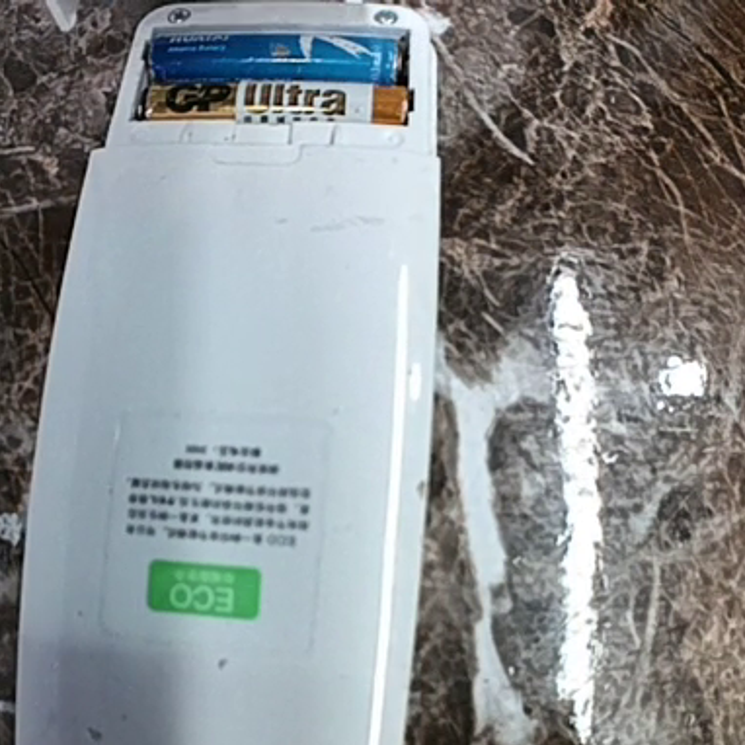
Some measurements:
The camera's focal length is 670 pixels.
Input: Measure the small green sticker for me, longest side.
Output: 15 millimeters end to end.
